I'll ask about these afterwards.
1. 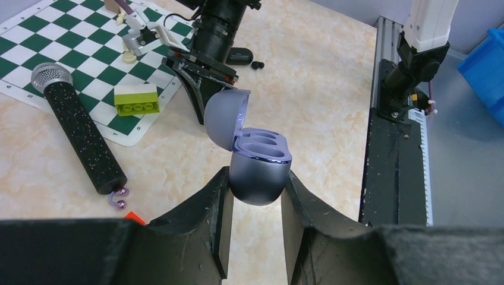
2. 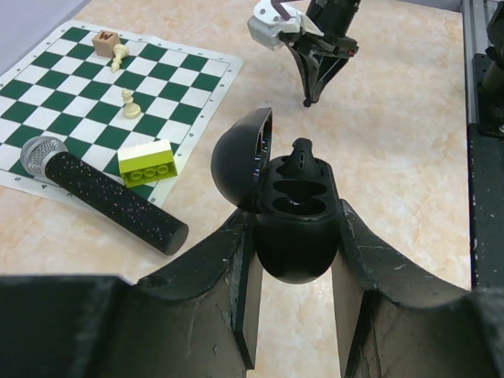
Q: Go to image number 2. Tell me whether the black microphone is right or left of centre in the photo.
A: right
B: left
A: B: left
